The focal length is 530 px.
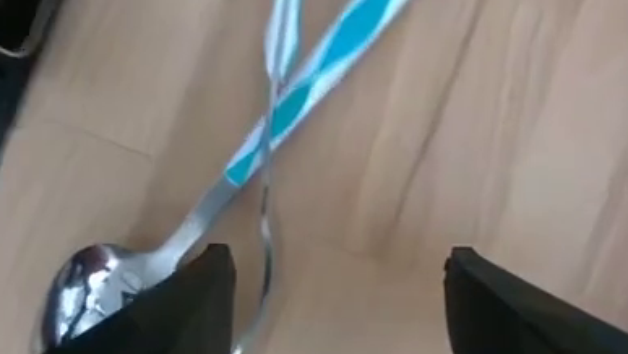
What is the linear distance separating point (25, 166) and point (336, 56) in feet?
0.298

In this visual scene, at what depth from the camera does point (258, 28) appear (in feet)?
0.463

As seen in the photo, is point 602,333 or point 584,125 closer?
point 602,333

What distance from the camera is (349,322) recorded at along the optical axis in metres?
0.140

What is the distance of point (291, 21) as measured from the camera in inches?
5.48

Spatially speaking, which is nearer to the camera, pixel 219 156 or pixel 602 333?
pixel 602 333

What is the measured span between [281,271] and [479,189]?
57 millimetres

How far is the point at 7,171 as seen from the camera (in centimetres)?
14.2

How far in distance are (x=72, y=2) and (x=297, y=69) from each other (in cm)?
6.7

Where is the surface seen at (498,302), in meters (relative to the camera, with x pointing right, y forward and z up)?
(0.029, 0.083, -0.020)

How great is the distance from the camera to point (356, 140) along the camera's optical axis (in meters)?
0.140

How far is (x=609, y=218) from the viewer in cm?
13.8

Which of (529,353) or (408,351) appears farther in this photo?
(408,351)

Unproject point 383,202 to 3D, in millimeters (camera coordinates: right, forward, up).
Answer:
(18, 140, -7)

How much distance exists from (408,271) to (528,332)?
0.064m

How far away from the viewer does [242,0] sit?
0.142m

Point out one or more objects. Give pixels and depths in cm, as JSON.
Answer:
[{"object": "spoon", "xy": [94, 281], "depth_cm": 13.3}]

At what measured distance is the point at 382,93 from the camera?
0.140 metres
